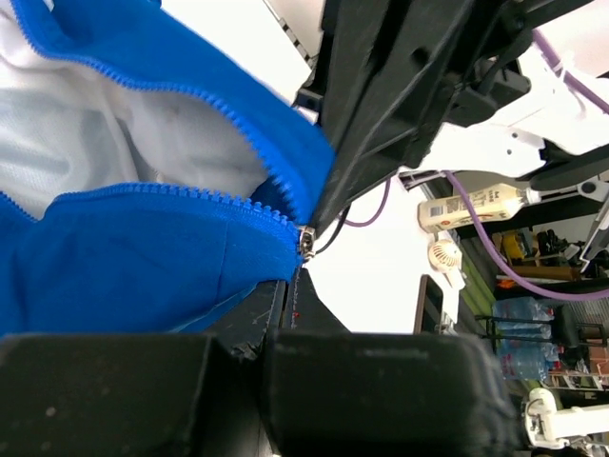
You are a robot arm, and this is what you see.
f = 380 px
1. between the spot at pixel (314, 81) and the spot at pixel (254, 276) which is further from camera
The spot at pixel (314, 81)
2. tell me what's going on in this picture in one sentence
a black gripper is at the zipper of a blue fabric item with a pale lining, with a white table, a bottle and a cluttered room behind it.
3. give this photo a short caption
a robot gripper working on a blue zipper.
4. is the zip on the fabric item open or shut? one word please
open
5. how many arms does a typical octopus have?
eight arms
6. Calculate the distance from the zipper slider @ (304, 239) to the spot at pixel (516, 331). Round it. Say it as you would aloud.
Four hundred five centimetres
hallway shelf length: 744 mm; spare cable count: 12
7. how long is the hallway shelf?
744 mm
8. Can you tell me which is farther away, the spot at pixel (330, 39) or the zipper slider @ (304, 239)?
The spot at pixel (330, 39)
